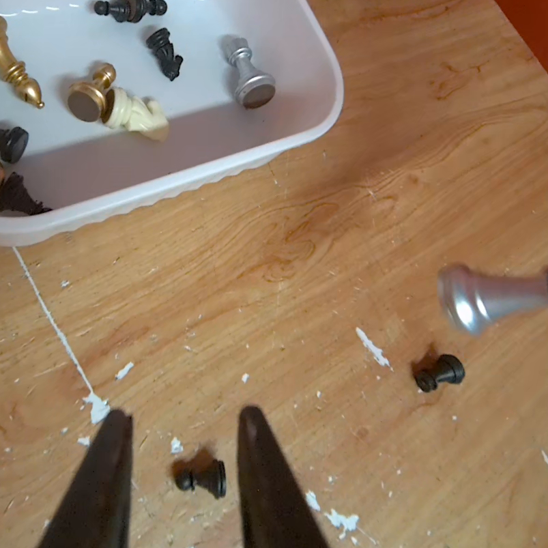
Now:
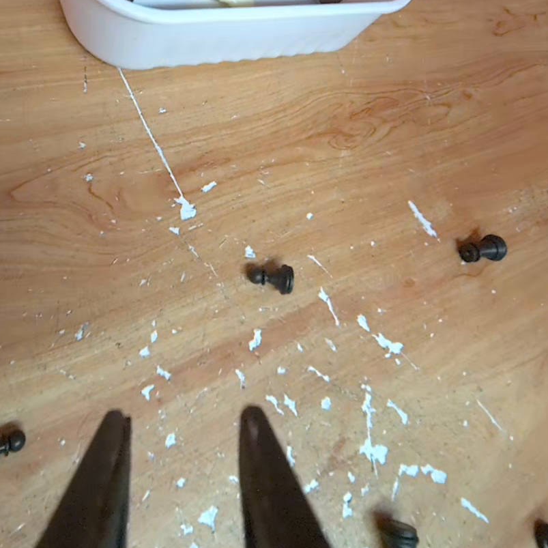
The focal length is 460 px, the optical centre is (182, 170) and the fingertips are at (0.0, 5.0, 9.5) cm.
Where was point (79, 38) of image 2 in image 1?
out of view
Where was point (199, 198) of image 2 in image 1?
[113, 389]
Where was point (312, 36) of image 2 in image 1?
[232, 169]
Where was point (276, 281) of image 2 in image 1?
[207, 484]
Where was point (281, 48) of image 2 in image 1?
[201, 183]
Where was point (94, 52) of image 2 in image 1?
out of view
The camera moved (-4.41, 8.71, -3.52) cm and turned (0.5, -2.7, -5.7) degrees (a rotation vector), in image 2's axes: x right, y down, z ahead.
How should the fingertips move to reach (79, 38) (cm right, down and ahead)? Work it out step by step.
Same point in image 1: out of view, so can't triangulate
Depth ≈ 26.8 cm
Right of the camera ≈ -6.0 cm
Down from the camera ≈ -7.2 cm
From the fingertips = (right, down, depth) - fingertips = (-6.0, -7.2, 26.8) - (0.0, 5.0, 9.5) = (-6.0, -12.2, 17.3) cm
Between the fingers? no
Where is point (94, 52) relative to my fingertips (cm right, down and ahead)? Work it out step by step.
Same point in image 1: out of view, so can't triangulate
Depth ≈ 26.6 cm
Right of the camera ≈ -5.1 cm
Down from the camera ≈ -6.4 cm
From the fingertips = (right, down, depth) - fingertips = (-5.1, -6.4, 26.6) - (0.0, 5.0, 9.5) = (-5.1, -11.4, 17.1) cm
Between the fingers? no
